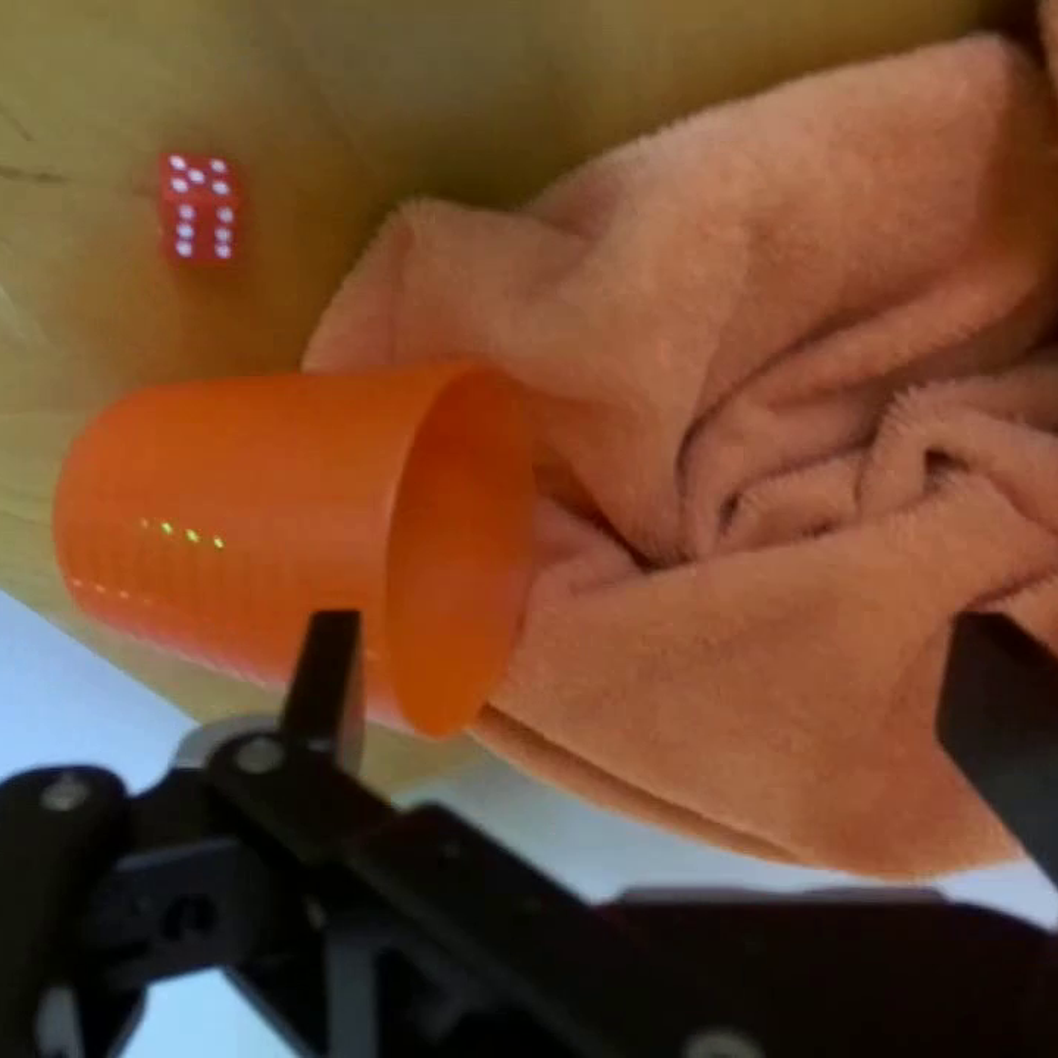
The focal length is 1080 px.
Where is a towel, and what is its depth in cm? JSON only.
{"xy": [822, 296], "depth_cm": 23.4}
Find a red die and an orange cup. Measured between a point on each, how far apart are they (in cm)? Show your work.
Red die: pixel (199, 207), depth ~ 20.0 cm
Orange cup: pixel (232, 498), depth ~ 19.8 cm
Offset in the image plane ~ 5.4 cm
Depth offset = 20.0 - 19.8 = 0.2 cm
Distance = sqrt(offset in the image plane**2 + depth offset**2) = sqrt(5.4**2 + 0.2**2) = 5.4 cm
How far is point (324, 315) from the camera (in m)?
0.24
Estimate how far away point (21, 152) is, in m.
0.20
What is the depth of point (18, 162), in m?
0.20
